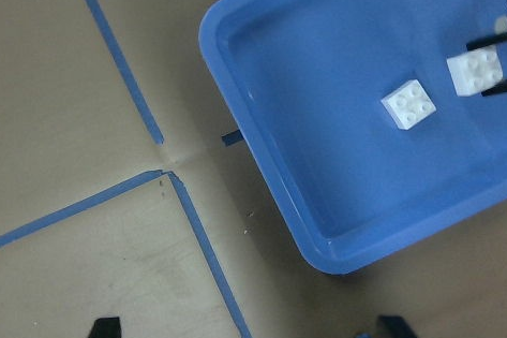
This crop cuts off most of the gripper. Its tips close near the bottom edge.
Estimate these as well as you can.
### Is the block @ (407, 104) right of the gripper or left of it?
Right.

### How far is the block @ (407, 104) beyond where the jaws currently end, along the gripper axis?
30.2 cm.

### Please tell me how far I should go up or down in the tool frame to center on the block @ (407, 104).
Up 6.7 cm.

